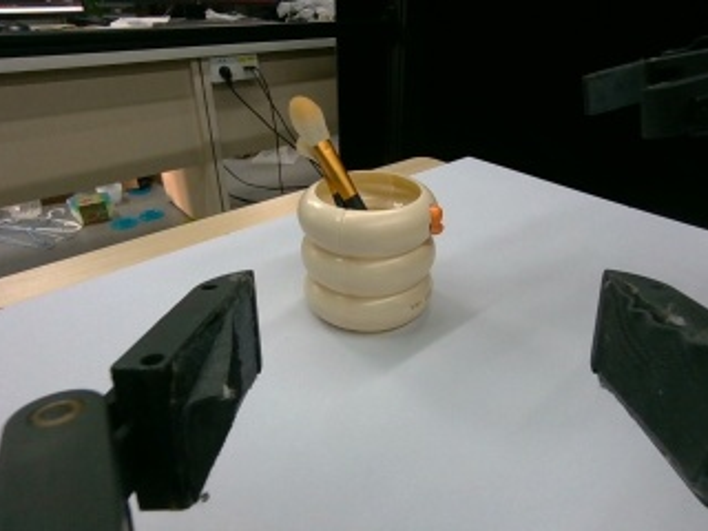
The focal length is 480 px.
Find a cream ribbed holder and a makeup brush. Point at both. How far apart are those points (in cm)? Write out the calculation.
Cream ribbed holder: at (368, 248), depth ≈ 32.3 cm
Makeup brush: at (306, 113), depth ≈ 34.0 cm
Offset across the image ≈ 10.6 cm
Depth offset = 34.0 − 32.3 = 1.7 cm
Total distance = √(offset across the image² + depth offset²) = √(10.6² + 1.7²) = 10.7 cm
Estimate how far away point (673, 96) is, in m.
0.213
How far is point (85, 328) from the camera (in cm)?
36.8
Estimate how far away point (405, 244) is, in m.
0.329
